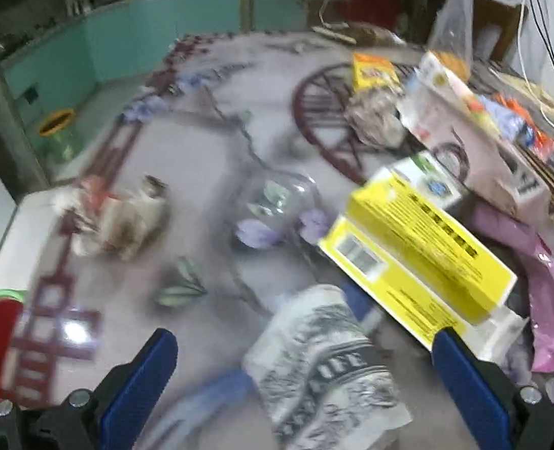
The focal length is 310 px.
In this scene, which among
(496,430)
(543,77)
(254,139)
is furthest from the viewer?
(543,77)

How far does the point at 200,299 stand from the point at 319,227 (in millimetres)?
100

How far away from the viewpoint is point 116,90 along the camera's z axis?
2240 mm

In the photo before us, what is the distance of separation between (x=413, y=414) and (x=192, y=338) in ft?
0.448

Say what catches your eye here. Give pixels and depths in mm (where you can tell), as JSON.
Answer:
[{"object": "yellow box", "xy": [418, 248], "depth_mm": 162}, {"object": "black-and-white printed packet", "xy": [327, 389]}]

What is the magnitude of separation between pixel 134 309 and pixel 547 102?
840mm

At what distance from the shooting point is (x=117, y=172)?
0.923 feet

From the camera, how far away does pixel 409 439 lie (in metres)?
0.129

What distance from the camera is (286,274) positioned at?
0.203 meters

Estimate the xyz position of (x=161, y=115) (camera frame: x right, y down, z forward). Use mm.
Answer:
(-145, -136, 352)

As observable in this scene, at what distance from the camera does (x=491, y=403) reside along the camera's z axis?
0.188 feet

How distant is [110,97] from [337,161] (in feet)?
8.383

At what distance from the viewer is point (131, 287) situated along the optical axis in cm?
19.7

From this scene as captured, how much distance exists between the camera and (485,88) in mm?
466

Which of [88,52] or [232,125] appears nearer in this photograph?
[232,125]

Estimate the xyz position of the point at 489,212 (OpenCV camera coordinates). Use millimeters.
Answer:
(155, -11, 192)

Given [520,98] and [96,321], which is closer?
[96,321]

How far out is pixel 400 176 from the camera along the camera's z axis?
20.5 centimetres
